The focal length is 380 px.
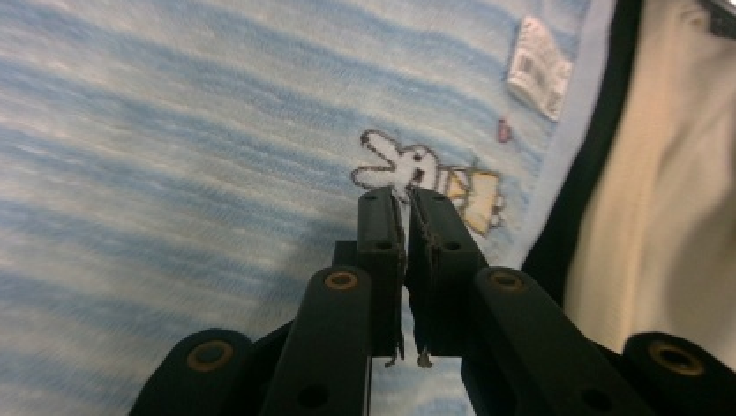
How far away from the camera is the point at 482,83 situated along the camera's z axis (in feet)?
0.463

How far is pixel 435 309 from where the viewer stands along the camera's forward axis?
80mm

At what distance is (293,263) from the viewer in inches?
4.66

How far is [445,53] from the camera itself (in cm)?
13.8

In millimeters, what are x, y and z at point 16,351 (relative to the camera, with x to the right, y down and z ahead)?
(-94, 38, 100)

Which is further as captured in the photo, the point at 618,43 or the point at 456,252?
the point at 618,43

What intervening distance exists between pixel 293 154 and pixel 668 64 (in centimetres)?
15.8

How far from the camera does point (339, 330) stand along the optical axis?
61mm

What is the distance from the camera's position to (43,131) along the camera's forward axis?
10.8 centimetres

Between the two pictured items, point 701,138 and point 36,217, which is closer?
point 36,217

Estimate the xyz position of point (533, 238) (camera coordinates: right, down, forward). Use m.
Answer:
(0.062, 0.011, 0.142)

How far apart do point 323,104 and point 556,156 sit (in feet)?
0.302

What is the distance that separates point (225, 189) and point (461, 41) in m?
0.099

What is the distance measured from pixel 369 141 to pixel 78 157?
3.45 inches

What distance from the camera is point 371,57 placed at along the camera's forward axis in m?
0.132

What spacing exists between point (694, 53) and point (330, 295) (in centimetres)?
19.8

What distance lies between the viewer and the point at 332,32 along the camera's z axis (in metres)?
0.130

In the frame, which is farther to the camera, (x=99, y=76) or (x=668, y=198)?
(x=668, y=198)

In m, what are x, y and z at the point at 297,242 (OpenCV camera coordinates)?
(-0.022, 0.011, 0.120)

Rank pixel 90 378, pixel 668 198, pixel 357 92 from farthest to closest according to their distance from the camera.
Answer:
pixel 668 198 → pixel 357 92 → pixel 90 378

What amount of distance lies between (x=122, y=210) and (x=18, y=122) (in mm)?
38

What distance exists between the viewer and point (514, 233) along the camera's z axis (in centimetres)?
14.0

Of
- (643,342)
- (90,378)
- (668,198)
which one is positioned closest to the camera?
(643,342)
